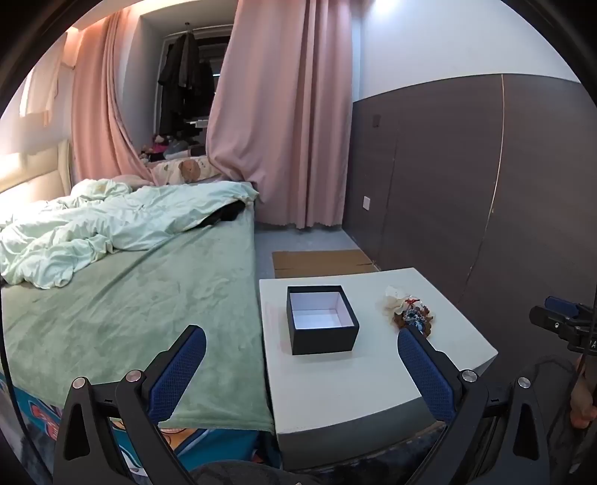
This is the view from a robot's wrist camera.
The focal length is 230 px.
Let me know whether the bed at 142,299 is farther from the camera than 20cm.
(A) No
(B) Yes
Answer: B
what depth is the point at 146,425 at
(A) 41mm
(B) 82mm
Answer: A
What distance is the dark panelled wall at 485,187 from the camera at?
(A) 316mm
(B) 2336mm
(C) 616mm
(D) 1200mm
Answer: C
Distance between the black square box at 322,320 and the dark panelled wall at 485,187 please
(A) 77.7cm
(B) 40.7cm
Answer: A
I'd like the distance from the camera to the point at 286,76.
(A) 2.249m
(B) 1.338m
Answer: B
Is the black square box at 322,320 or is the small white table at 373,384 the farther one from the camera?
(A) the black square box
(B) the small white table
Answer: A
